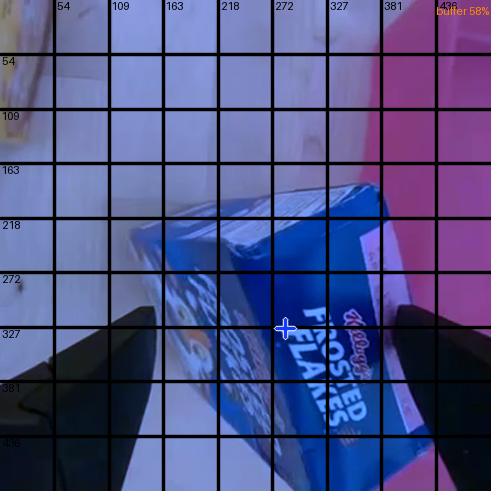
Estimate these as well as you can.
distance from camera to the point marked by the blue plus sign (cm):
9.5
